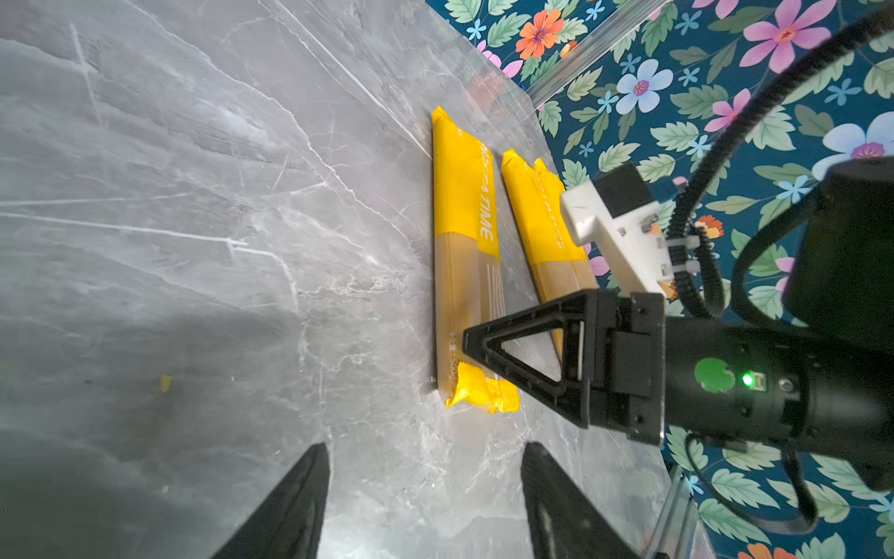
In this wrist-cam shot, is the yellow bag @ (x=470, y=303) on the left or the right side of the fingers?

right

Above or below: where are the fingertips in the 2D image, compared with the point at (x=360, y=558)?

above

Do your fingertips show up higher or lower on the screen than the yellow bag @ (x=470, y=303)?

lower

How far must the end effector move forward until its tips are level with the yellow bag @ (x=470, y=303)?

about 15.3 centimetres

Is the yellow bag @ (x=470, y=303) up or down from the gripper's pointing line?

down

